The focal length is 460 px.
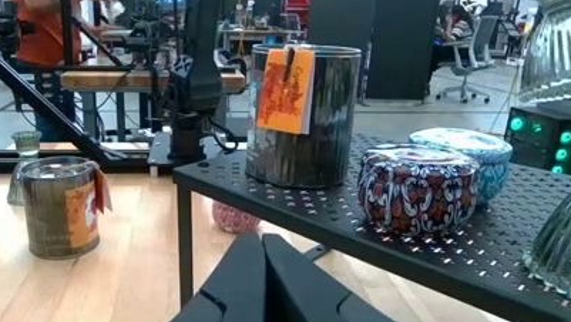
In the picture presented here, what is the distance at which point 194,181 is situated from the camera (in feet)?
1.096

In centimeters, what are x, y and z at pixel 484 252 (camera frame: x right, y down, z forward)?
(10.1, 4.8, 25.2)

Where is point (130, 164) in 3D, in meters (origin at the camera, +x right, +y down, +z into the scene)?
(-0.255, 0.006, 0.735)

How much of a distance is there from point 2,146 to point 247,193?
709 millimetres

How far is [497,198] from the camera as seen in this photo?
32.9cm

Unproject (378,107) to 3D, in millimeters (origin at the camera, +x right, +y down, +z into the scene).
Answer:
(918, -538, 4892)

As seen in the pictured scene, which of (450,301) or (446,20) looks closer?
(450,301)

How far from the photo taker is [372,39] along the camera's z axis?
474.9 centimetres

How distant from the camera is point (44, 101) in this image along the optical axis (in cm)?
67.6

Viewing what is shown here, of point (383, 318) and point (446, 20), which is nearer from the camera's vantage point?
point (383, 318)

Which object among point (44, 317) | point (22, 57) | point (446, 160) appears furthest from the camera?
point (22, 57)

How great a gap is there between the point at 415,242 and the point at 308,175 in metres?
0.090

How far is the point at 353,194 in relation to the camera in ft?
1.047

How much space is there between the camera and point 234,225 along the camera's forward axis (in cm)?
55.1

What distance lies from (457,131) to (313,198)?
11.6 centimetres

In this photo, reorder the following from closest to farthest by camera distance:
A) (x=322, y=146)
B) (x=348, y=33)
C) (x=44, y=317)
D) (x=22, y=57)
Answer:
(x=322, y=146) → (x=44, y=317) → (x=22, y=57) → (x=348, y=33)

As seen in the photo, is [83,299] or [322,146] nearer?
[322,146]

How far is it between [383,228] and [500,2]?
17.009ft

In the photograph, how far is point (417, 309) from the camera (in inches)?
17.50

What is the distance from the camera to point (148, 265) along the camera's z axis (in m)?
0.466

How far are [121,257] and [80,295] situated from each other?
7.9 cm

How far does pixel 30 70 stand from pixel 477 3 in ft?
14.211

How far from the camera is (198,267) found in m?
0.471
